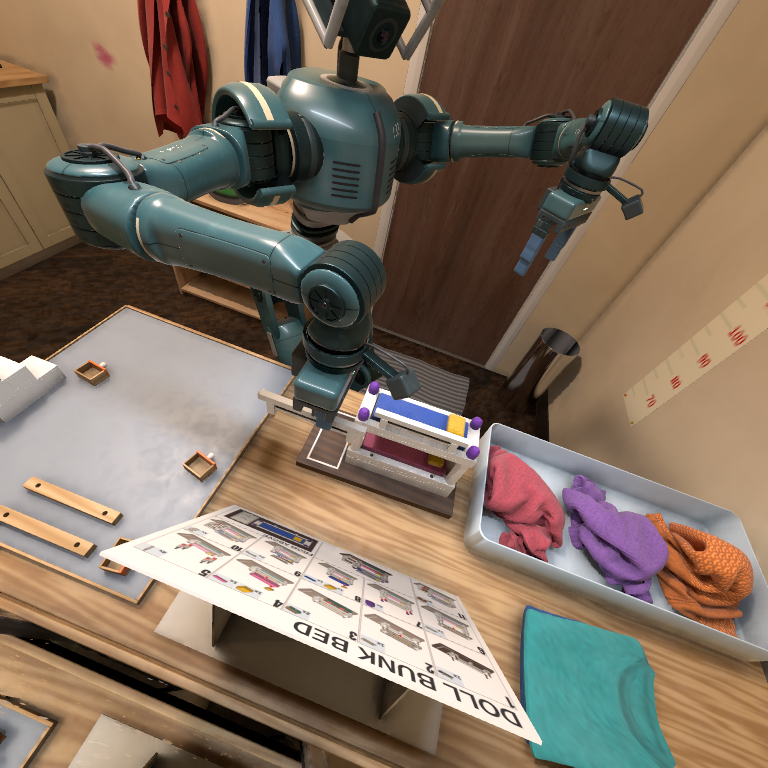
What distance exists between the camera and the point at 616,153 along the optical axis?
494 millimetres

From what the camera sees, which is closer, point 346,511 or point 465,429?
point 465,429

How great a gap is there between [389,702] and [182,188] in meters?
0.718

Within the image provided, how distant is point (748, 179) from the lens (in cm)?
109.7

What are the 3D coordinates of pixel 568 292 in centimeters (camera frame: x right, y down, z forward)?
(90.0, -44.6, 166.9)

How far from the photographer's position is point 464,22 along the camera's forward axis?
1.159 meters

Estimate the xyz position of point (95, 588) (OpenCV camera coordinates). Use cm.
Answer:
(-42.1, 29.8, 49.9)

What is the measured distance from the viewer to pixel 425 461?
2.140 feet

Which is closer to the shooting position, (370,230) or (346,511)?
(346,511)

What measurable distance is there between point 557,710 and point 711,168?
1.699 m

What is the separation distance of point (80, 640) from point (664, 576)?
951 mm

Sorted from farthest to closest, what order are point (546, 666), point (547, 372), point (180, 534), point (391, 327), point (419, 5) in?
point (391, 327) → point (547, 372) → point (419, 5) → point (546, 666) → point (180, 534)

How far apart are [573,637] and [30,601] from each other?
80.5 centimetres

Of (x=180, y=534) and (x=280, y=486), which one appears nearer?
(x=180, y=534)

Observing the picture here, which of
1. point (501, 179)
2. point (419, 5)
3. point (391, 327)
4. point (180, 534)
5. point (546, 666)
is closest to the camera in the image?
point (180, 534)

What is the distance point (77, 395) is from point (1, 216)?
1882 millimetres

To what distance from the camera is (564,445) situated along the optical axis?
1590mm

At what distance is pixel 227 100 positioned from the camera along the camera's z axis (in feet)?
1.912

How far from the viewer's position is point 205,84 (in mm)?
1485

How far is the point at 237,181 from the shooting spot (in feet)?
1.829

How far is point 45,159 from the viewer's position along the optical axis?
1.799 m

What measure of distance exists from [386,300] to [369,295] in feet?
5.912

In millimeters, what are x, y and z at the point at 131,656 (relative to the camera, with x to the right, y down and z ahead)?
(-315, 340, 426)
